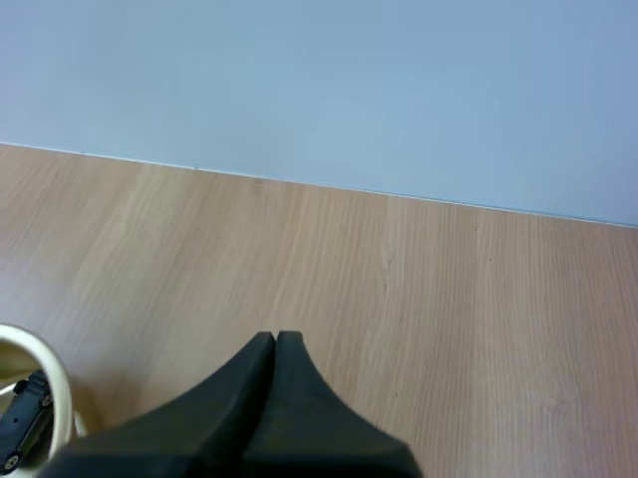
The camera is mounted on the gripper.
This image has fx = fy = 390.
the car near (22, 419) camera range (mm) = 238
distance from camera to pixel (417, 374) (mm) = 288
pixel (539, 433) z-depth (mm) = 263
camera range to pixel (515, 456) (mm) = 257
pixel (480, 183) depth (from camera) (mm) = 335
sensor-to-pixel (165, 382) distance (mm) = 296
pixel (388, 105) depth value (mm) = 284
